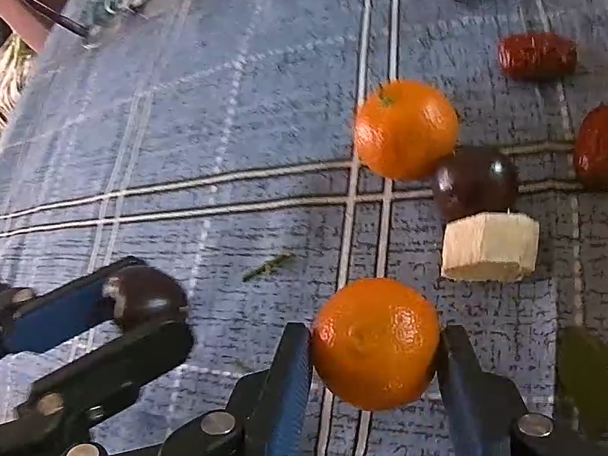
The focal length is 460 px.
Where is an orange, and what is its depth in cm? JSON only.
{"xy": [375, 337], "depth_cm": 10.8}
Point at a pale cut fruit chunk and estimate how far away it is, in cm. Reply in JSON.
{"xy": [490, 246], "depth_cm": 12.8}
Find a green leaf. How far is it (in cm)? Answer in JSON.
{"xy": [586, 363], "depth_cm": 12.6}
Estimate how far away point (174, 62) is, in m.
0.263
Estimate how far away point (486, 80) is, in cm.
17.8
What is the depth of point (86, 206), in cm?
24.6
